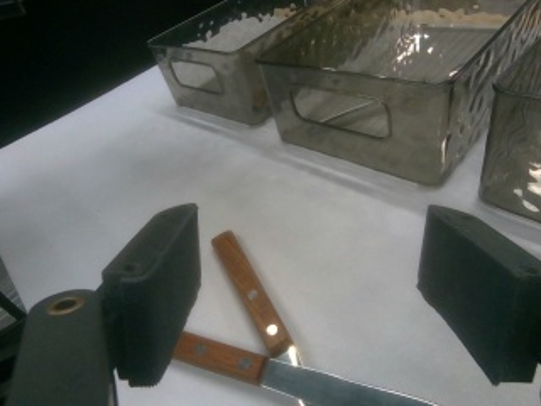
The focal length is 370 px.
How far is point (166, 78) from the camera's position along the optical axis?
16.76 inches

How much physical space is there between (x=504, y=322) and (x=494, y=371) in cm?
1.2

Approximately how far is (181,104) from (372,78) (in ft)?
0.920

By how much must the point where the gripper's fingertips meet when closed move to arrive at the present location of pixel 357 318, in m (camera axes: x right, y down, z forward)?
(0.035, 0.055, 0.081)

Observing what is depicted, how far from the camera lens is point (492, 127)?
0.624 feet

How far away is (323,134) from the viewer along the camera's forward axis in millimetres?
285

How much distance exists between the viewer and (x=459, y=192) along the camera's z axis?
0.238m

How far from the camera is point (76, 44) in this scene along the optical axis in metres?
1.002

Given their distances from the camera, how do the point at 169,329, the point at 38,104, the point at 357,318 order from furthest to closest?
1. the point at 38,104
2. the point at 357,318
3. the point at 169,329

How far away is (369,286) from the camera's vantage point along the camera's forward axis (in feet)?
0.672

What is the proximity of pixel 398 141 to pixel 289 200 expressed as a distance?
8.6cm

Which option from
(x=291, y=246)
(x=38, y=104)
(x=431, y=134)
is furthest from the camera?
(x=38, y=104)

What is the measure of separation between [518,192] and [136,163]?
32.4 cm

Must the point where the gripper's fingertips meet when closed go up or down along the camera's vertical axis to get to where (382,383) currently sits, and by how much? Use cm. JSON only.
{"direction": "down", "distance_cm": 7.6}

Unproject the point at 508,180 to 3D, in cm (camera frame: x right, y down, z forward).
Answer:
(13.2, -1.3, 20.1)

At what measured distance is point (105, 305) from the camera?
0.069 meters

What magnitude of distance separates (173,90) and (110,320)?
1.333 ft

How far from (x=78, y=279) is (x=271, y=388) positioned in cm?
17.5

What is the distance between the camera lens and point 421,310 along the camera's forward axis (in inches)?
7.38

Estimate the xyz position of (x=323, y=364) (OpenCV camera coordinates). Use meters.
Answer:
(0.026, 0.080, 0.181)

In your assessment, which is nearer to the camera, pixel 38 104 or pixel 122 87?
pixel 122 87

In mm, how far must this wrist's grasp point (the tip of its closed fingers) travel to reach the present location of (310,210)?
150

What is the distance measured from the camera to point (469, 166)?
25.2 centimetres

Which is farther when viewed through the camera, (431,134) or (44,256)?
(44,256)

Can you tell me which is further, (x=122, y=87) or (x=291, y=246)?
(x=122, y=87)

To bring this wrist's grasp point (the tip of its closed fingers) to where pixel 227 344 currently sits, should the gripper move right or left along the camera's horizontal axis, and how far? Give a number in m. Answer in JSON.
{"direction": "left", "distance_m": 0.034}

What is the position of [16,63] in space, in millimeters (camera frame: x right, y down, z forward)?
(-650, -357, 944)
